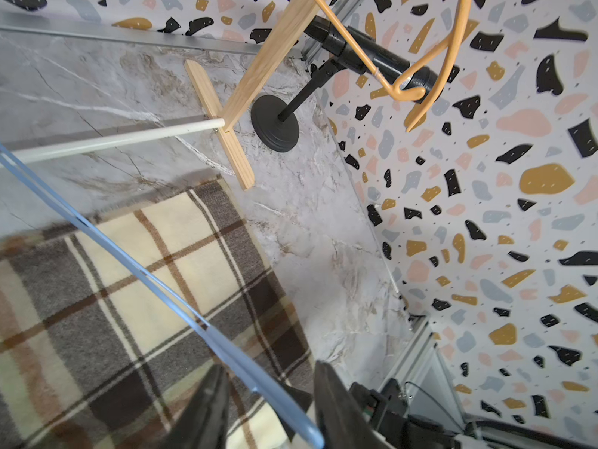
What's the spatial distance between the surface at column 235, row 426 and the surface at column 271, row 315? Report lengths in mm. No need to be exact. It's about 131 millimetres.
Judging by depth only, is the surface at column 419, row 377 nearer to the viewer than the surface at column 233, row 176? Nope
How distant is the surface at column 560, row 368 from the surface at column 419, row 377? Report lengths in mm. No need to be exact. 259 millimetres or so.
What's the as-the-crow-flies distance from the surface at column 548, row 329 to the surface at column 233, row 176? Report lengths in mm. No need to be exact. Approximately 675 millimetres.
